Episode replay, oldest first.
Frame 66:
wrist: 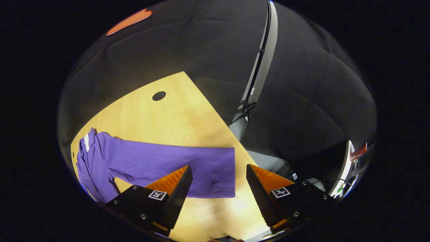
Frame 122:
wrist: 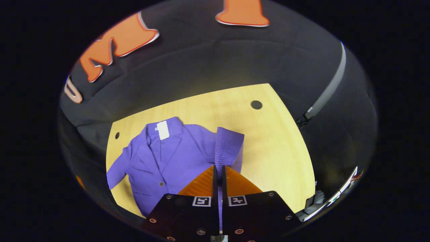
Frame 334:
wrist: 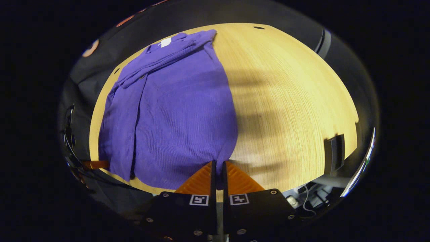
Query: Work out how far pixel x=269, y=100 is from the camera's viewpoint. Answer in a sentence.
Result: Looking through the camera, pixel x=269, y=100 is about 15.3 centimetres away.
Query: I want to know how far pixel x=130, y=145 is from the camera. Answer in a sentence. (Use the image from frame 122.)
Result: From where the picture was taken, pixel x=130, y=145 is about 41.8 centimetres away.
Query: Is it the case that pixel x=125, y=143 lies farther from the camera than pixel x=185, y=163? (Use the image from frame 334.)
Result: Yep.
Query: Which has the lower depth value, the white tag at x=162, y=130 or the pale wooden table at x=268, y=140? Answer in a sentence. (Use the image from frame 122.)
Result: Between the white tag at x=162, y=130 and the pale wooden table at x=268, y=140, the one closer to the camera is the pale wooden table.
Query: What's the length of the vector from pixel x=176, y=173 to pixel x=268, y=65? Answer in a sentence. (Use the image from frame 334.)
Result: A straight line from pixel x=176, y=173 to pixel x=268, y=65 would be 28.4 centimetres long.
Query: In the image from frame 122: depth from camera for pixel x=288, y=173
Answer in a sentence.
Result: Looking through the camera, pixel x=288, y=173 is about 29.1 centimetres away.
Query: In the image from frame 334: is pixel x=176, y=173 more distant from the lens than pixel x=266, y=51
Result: Nope.
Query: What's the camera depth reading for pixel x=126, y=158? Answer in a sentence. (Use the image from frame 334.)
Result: The estimated depth of pixel x=126, y=158 from the camera is 14.9 centimetres.
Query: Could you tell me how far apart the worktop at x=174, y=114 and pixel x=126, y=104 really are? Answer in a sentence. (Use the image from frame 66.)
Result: The worktop at x=174, y=114 and pixel x=126, y=104 sit about 24.9 centimetres from each other.
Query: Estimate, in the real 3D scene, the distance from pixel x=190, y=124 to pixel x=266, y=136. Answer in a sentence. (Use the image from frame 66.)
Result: The estimated distance from pixel x=266, y=136 to pixel x=190, y=124 is 64.3 centimetres.
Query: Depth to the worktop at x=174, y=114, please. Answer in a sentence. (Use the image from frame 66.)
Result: From the look of it, the worktop at x=174, y=114 is 29.5 centimetres from the camera.
